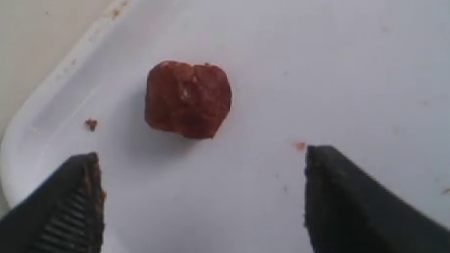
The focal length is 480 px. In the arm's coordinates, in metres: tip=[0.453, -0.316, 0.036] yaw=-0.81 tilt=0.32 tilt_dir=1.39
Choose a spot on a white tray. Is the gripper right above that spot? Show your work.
White tray: pixel (356, 26)
Where the gripper would land: (227, 130)
Gap right in the picture ≈ 0.043 m
Gap up in the picture ≈ 0.036 m
Picture right, in the arm's axes = (cos(yaw), sin(yaw)) = (cos(-0.81), sin(-0.81)) = (0.689, -0.724)
Picture up, in the arm's axes = (-sin(yaw), cos(yaw)) = (0.724, 0.689)
Move = gap right * picture right + gap up * picture up = 0.043 * (0.689, -0.724) + 0.036 * (0.724, 0.689) = (0.056, -0.006) m
New position = tip + move = (0.453, -0.316) + (0.056, -0.006) = (0.509, -0.322) m
Distance to move = sqrt(0.056^2 + (-0.006)^2) = 0.056 m
Lined up (within 0.02 m)? 0.056 >= 0.02, so no
